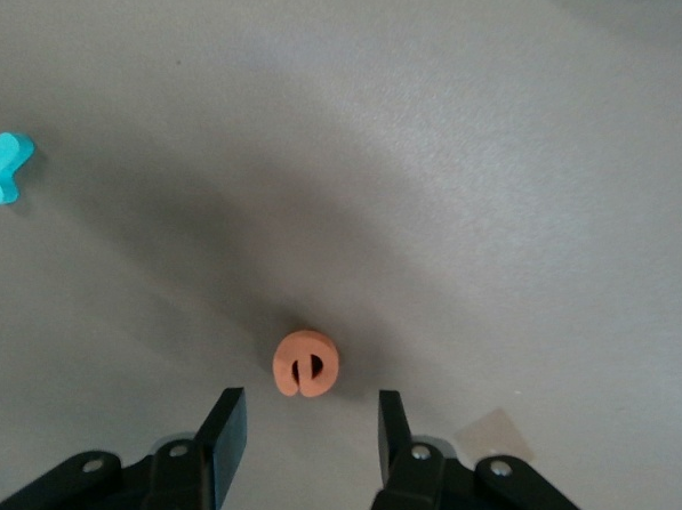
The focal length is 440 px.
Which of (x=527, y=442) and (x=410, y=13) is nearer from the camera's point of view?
(x=410, y=13)

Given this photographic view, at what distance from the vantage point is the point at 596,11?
152 mm

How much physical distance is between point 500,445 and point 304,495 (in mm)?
87

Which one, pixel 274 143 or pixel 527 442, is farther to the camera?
pixel 527 442

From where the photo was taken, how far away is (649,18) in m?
0.15

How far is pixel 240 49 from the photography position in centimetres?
15.6

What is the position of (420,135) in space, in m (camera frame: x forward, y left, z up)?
(0.161, -0.029, 0.044)

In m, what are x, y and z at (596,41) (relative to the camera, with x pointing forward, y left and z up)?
(0.154, -0.090, 0.075)

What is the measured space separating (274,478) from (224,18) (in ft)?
0.60

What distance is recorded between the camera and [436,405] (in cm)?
18.2

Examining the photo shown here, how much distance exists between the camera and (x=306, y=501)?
0.19 m

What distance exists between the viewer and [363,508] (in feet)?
0.63

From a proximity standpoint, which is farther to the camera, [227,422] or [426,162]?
[426,162]

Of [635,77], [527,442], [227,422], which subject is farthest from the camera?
[527,442]

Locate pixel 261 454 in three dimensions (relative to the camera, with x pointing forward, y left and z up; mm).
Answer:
(188, 34, -85)

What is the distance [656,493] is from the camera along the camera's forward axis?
0.19 metres

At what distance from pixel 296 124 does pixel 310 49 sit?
2.6 cm

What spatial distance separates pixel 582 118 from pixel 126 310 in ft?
0.62

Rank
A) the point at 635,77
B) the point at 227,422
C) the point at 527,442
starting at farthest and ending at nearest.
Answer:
the point at 527,442, the point at 635,77, the point at 227,422

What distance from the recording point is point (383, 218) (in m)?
0.17

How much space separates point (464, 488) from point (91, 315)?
151 millimetres

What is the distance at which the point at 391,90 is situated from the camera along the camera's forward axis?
15.8cm

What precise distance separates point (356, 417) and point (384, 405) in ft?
0.15
